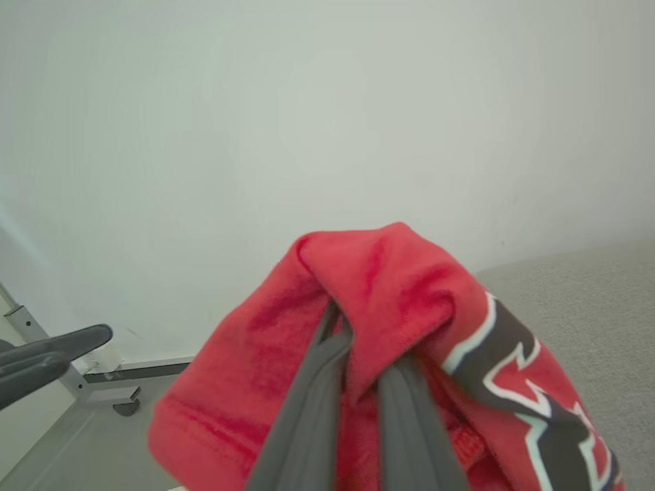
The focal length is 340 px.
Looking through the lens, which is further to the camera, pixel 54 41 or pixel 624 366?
pixel 54 41

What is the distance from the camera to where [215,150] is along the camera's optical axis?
0.728m

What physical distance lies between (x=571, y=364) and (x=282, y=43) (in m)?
0.649

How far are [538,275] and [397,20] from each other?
468 millimetres

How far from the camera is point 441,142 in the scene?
0.626 metres

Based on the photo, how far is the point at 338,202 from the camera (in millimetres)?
720

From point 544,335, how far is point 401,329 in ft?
1.051

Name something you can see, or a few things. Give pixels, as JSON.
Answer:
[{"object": "cloth", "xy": [380, 286]}]

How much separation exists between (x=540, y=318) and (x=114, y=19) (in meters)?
0.847

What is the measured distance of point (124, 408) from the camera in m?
0.933

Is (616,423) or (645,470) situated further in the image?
(616,423)

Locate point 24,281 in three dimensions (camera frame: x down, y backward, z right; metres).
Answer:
(0.105, -1.008, -0.857)

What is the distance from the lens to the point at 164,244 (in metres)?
0.855

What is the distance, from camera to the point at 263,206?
76.0cm

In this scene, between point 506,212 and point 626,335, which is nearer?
point 626,335

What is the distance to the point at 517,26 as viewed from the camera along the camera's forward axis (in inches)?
20.71

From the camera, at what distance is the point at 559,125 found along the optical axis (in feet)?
1.861

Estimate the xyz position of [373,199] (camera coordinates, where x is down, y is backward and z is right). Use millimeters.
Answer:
(-96, -700, 96)
